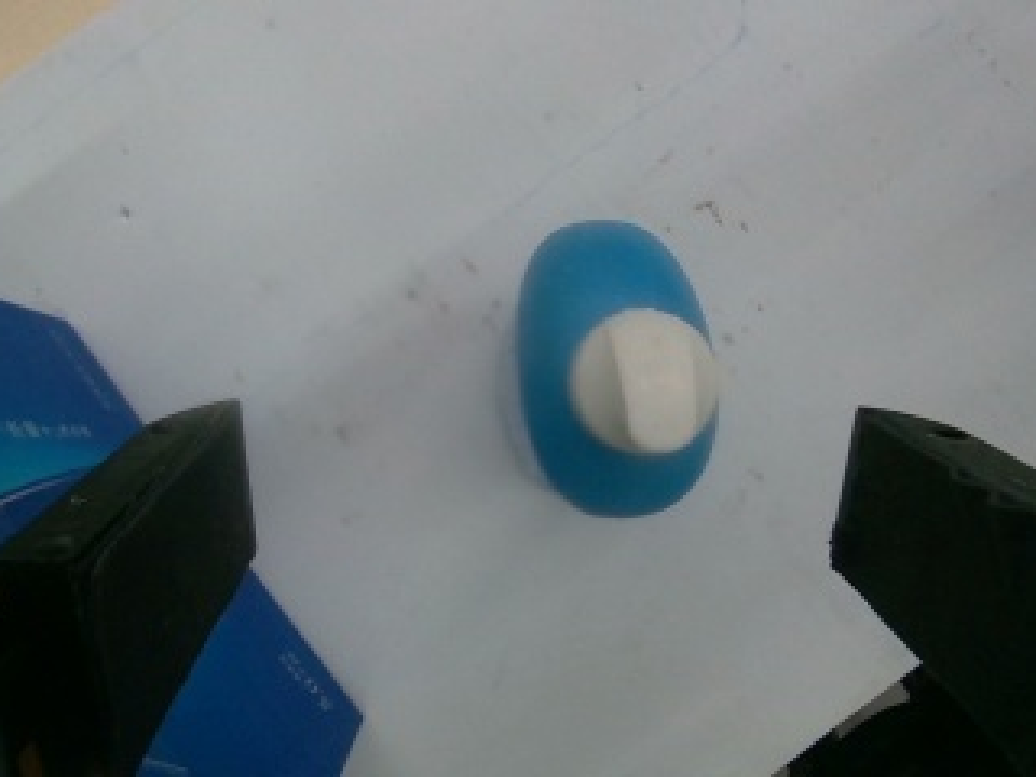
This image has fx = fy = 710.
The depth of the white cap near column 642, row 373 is 14.9 centimetres.
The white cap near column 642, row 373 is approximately 3.2 centimetres in width.
